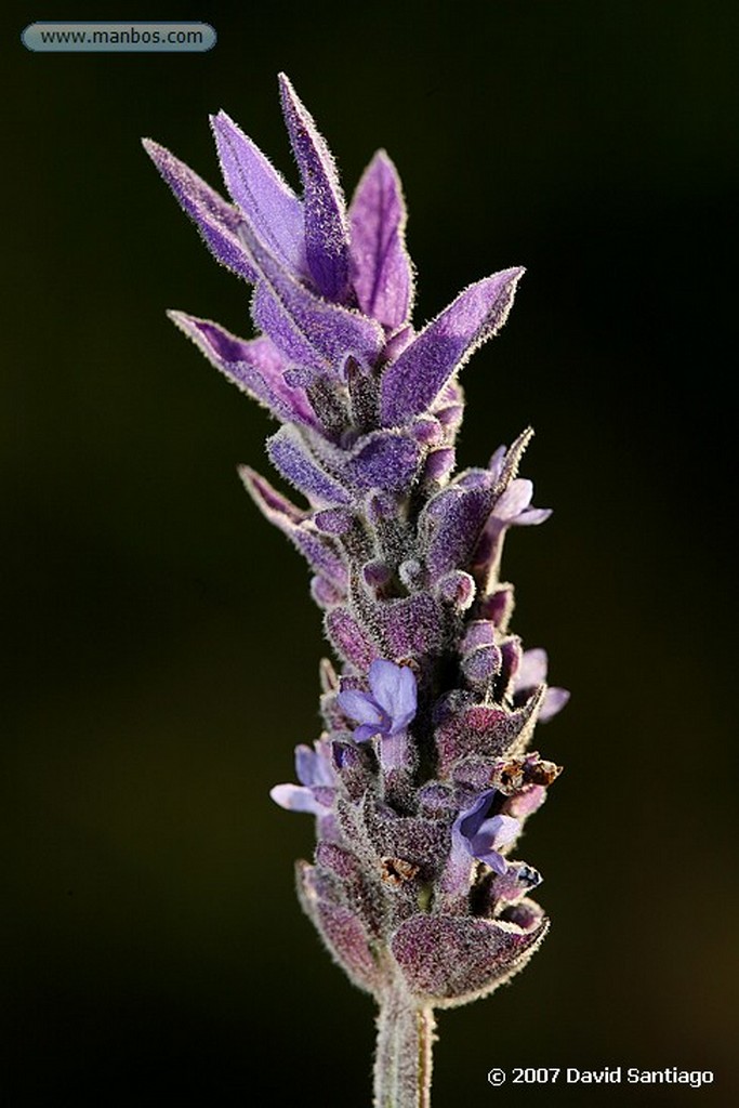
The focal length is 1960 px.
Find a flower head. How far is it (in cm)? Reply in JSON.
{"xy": [386, 571], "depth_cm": 10.0}
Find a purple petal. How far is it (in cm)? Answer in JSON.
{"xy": [319, 199], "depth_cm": 9.9}
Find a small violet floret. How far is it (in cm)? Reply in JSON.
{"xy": [381, 701], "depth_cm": 9.9}
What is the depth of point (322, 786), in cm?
10.7
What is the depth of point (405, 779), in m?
0.101
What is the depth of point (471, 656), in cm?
10.0
